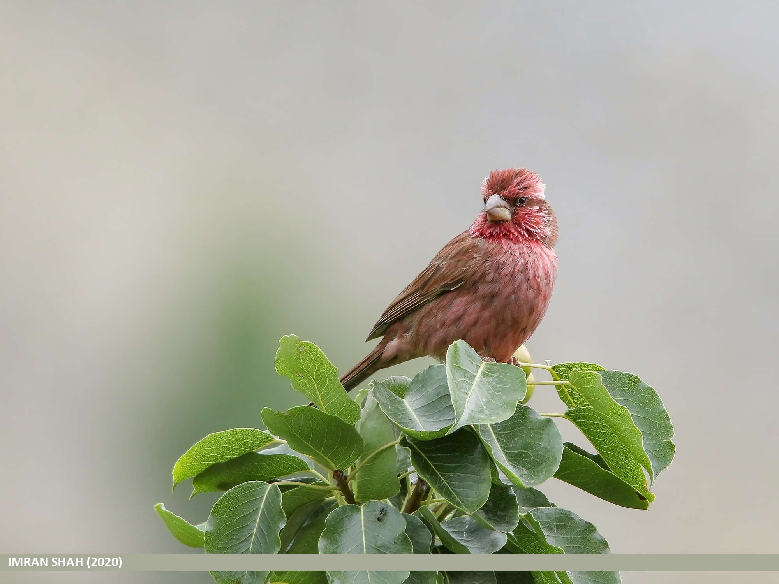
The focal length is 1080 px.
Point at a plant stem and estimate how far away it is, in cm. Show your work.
Position in the image: (306, 485)
Opposite edges: (273, 482), (336, 488)
Size in the image = sqrt((336 - 273)^2 + (488 - 482)^2) = 63 px
Physical size ≈ 2.6 cm
Depth = focal length * physical size / size in the image = 1080 * 2.6 / 63 = 44.6 cm
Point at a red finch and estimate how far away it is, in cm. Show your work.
Position in the image: (476, 283)
Opposite edges: (348, 389), (550, 207)
Size in the image = sqrt((550 - 348)^2 + (389 - 207)^2) = 272 px
Physical size ≈ 15.8 cm
Depth = focal length * physical size / size in the image = 1080 * 15.8 / 272 = 62.7 cm
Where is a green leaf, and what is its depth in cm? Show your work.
Position in the image: (609, 430)
Opposite edges: (573, 370), (652, 498)
Size in the image = sqrt((652 - 573)^2 + (498 - 370)^2) = 150 px
Physical size ≈ 6.2 cm
Depth = focal length * physical size / size in the image = 1080 * 6.2 / 150 = 44.6 cm
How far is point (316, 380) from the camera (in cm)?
43.5
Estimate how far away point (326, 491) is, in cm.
44.7
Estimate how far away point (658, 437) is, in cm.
46.0
